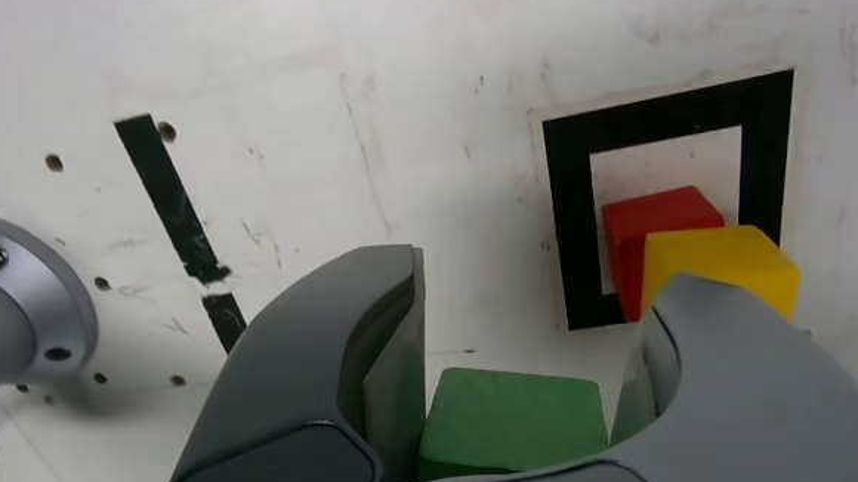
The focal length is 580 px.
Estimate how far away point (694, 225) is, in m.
0.216
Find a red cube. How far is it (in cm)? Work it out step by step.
Pixel: (682, 209)
Edges: (612, 272), (690, 187)
Apparent size = √((690 - 612)² + (272 - 187)²) = 115 px
Actual size ≈ 4.8 cm
Distance from the camera = focal length × actual size / apparent size = 580 × 4.8 / 115 = 24.2 cm
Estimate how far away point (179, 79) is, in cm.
25.1
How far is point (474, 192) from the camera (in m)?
0.260
